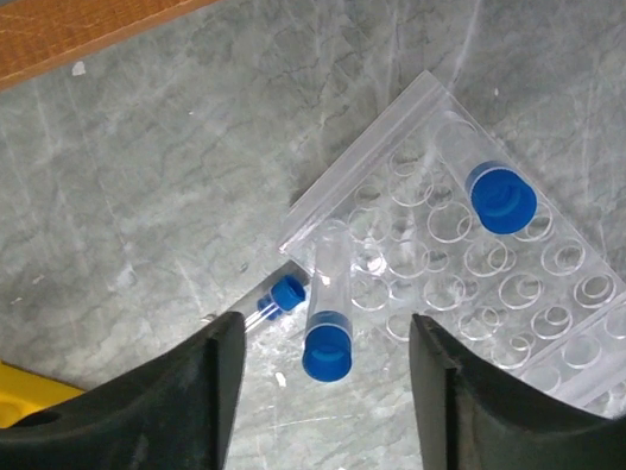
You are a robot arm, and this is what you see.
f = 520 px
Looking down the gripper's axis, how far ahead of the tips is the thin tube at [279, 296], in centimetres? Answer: 4.4
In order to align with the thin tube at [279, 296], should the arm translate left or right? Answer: left
